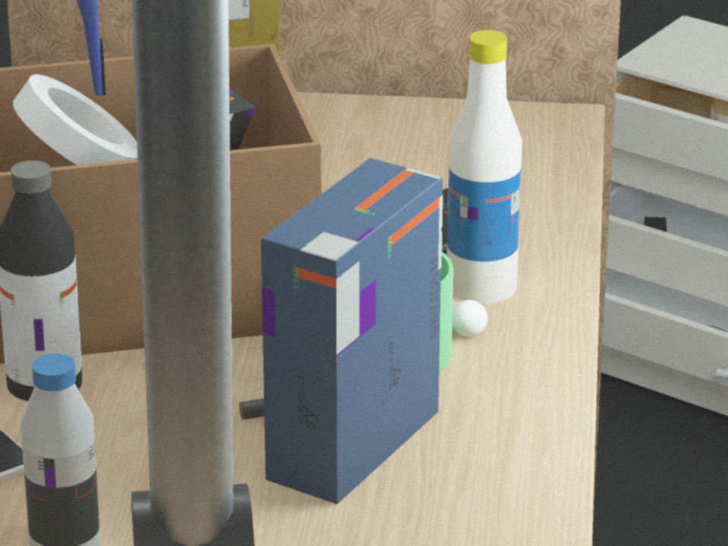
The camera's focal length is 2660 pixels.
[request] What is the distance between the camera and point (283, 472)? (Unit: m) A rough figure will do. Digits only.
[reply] 2.0
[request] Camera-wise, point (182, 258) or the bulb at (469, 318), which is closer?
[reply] point (182, 258)
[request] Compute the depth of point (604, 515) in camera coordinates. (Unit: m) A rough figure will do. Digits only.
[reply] 3.4
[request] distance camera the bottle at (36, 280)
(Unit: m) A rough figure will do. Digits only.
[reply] 2.0
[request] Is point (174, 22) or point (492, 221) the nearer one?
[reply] point (174, 22)
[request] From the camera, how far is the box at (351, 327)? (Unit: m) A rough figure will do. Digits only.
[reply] 1.9
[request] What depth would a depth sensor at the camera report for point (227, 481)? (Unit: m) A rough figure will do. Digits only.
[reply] 1.6
